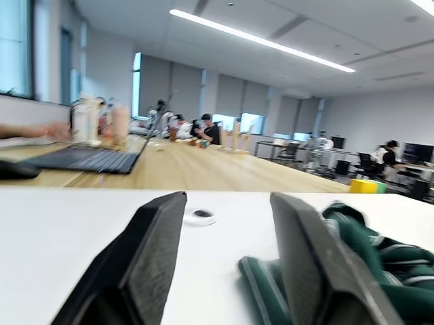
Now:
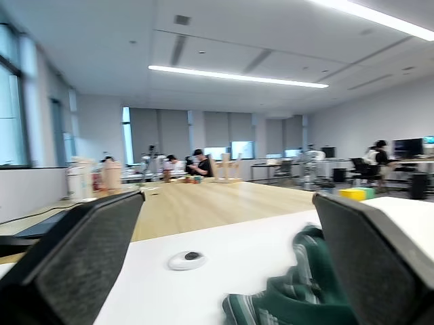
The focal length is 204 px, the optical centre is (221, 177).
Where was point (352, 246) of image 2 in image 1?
on the gripper
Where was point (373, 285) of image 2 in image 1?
on the gripper
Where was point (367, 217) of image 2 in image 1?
on the gripper
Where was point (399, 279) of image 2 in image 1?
on the gripper
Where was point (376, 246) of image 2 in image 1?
on the gripper
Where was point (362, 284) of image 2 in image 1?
on the gripper
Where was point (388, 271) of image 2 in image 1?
on the gripper
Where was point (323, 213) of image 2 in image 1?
on the gripper
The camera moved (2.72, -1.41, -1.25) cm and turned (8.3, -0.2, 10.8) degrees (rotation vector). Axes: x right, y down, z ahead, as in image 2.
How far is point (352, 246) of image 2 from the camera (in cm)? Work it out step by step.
In image 1: it moves with the camera, so can't triangulate
Depth ~ 6.3 cm
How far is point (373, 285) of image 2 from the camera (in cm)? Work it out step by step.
In image 1: it moves with the camera, so can't triangulate
Depth ~ 5.4 cm
